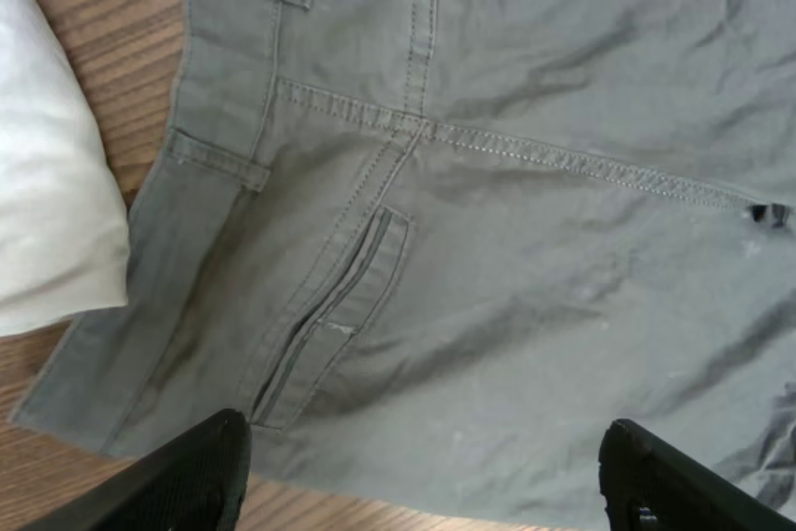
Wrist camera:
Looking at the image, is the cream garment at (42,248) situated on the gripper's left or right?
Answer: Left
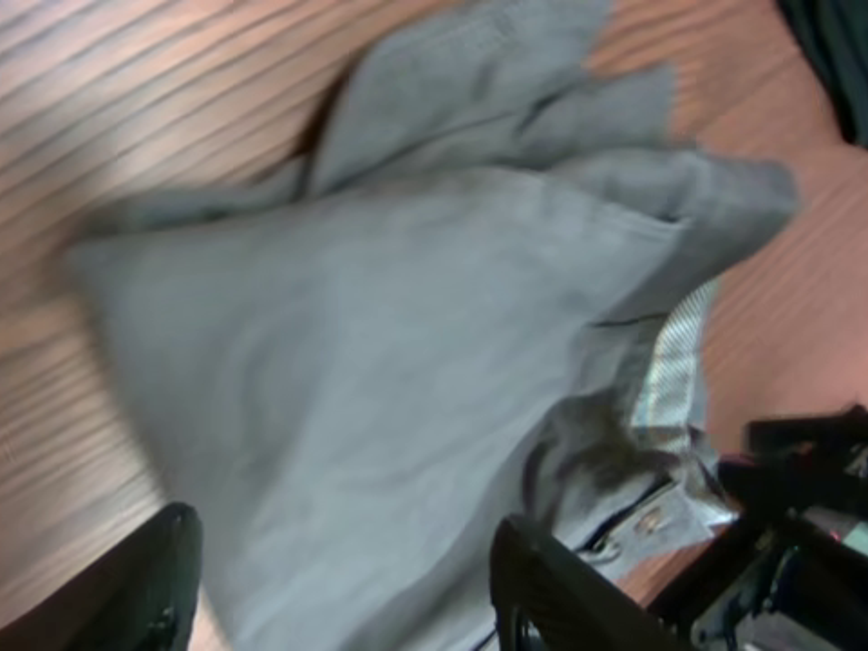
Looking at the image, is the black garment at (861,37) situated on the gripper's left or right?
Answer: Right
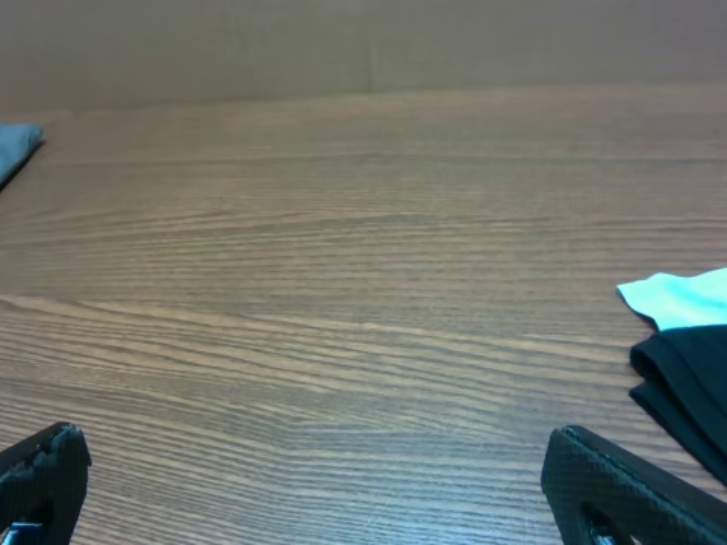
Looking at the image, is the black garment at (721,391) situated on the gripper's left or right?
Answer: Right
